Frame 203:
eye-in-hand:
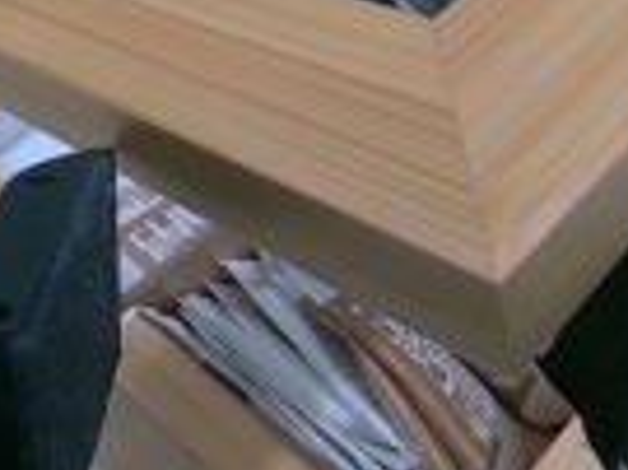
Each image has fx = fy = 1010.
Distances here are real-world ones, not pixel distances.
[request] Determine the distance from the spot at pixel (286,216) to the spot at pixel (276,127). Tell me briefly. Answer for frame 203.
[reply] About 8 mm.
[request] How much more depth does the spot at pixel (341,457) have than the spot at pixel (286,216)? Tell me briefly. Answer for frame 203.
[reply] Estimated 73 mm.
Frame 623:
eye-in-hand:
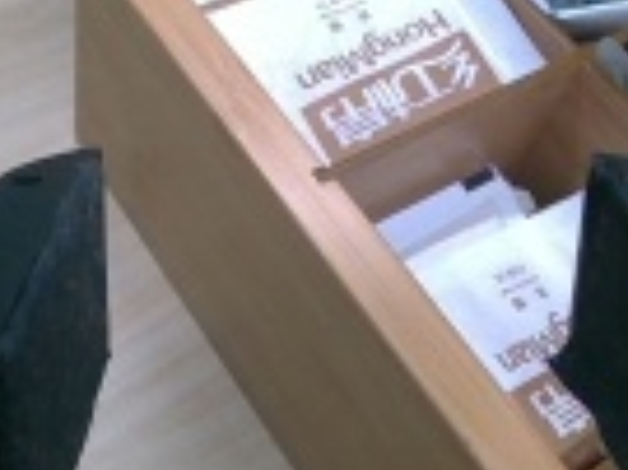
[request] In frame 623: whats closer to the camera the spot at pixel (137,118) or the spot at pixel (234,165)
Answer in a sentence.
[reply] Pretty sure it's the spot at pixel (234,165).
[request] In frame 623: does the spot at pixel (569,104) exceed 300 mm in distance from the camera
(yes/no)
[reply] No.
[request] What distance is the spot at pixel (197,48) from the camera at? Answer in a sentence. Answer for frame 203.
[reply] The camera is 105 mm from the spot at pixel (197,48).
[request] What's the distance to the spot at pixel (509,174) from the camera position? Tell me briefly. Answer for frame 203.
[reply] Somewhere near 83 mm.
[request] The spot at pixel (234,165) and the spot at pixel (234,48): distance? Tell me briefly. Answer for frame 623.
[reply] Approximately 32 mm.
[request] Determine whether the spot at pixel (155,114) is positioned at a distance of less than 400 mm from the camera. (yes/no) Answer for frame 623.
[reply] Yes.
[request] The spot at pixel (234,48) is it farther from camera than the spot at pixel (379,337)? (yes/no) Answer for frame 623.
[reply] Yes.
